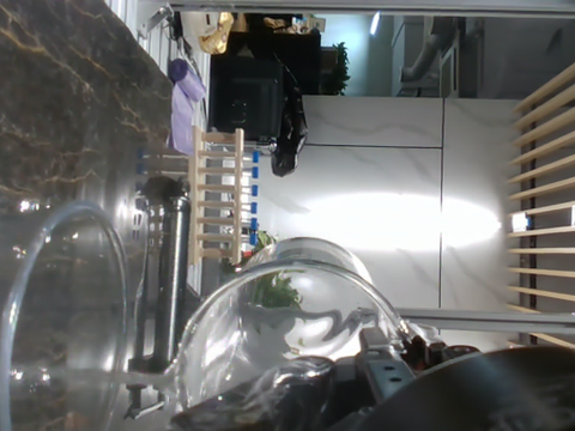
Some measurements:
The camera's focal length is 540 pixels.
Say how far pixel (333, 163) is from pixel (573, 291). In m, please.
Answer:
~1.85 meters
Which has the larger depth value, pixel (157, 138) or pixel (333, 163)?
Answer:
Pixel (333, 163) is farther.
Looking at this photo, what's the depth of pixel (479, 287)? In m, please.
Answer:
Roughly 3.96 meters.
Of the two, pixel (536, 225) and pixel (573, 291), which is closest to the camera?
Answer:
Pixel (573, 291) is in front.
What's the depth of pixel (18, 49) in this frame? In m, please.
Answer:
It's 0.38 meters away.
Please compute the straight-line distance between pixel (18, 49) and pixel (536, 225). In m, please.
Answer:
It comes to 3.79 meters.
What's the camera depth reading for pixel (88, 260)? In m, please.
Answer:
I'd say 0.21 meters.
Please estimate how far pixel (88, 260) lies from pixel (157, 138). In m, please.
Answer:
That's roughly 0.52 meters.
